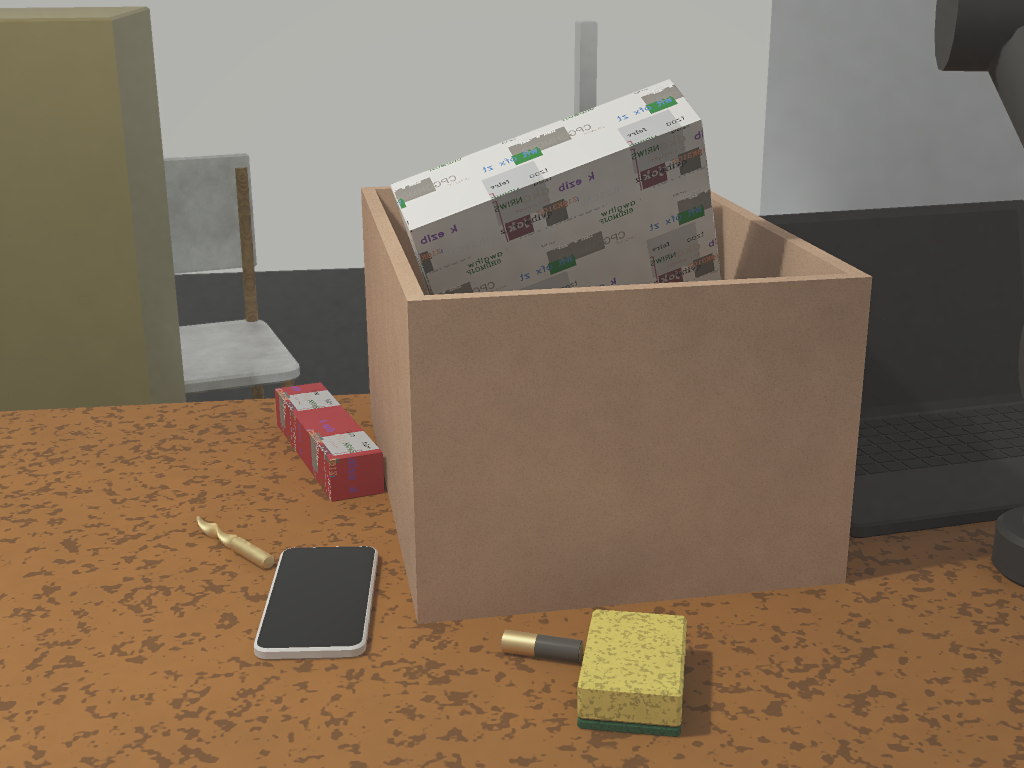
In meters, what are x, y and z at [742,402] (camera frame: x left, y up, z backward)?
(-0.150, -0.012, -0.830)

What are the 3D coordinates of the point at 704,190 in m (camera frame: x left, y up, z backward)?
(-0.137, 0.137, -0.902)

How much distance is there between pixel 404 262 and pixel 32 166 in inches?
44.42

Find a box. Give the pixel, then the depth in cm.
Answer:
[329,442], 104.9 cm

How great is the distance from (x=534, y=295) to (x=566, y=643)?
21.6 cm

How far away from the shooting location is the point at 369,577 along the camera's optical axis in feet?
2.90

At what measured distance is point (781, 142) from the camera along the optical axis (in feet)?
19.76

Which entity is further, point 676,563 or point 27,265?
point 27,265

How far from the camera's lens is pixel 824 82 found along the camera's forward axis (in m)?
5.65

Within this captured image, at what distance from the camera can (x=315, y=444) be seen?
3.454 ft

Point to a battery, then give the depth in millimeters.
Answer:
(542, 646), 790 millimeters

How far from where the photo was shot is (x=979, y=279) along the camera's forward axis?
119.9 centimetres

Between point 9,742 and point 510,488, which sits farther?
point 510,488

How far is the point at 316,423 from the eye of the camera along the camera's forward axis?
1091 millimetres

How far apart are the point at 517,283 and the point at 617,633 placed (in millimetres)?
268

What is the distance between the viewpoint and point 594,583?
0.85m

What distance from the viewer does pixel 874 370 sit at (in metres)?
1.17

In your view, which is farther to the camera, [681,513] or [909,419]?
[909,419]

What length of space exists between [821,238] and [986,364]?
0.21 meters
